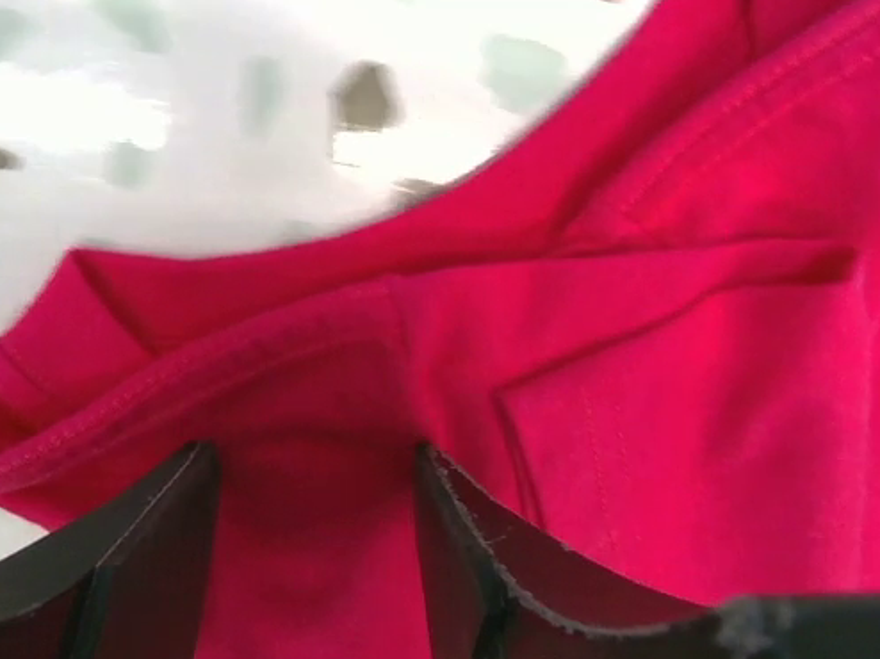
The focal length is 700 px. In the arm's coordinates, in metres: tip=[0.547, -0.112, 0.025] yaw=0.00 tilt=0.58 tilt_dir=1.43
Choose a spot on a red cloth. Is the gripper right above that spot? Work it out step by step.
Red cloth: pixel (643, 323)
Going straight down, the gripper lands at: (312, 451)
Gap right in the image ≈ 0.073 m
Gap up in the image ≈ 0.027 m
Image right, in the arm's axes = (cos(yaw), sin(yaw)) = (cos(0.00), sin(0.00)) = (1.000, 0.000)
Image up, in the arm's axes = (-sin(yaw), cos(yaw)) = (0.000, 1.000)
Move = gap right · image right + gap up · image up = 0.073 · (1.000, 0.000) + 0.027 · (0.000, 1.000) = (0.073, 0.027) m
Goal = tip + move = (0.547, -0.112) + (0.073, 0.027) = (0.620, -0.085) m
Distance to move = √(0.073² + 0.027²) = 0.078 m
Lined up (within 0.02 m)? 0.078 ≥ 0.02, so no
